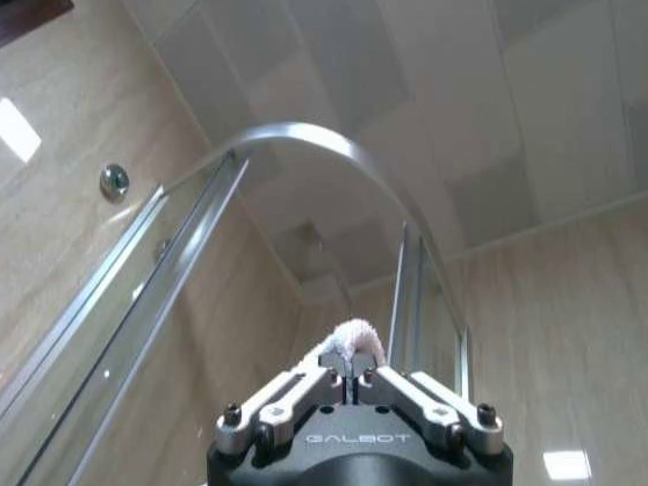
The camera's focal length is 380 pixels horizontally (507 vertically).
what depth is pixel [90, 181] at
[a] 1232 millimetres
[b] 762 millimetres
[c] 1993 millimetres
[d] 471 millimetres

[a] 1232 millimetres

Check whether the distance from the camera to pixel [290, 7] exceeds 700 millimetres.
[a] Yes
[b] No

[a] Yes

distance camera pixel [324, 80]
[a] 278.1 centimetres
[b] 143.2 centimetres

[b] 143.2 centimetres

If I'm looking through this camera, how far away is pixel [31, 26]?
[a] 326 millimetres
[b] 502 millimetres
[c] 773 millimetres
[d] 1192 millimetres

[d] 1192 millimetres

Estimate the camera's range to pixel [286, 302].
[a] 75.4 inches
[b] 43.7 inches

[a] 75.4 inches

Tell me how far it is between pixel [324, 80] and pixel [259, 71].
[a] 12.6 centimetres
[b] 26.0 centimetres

[b] 26.0 centimetres

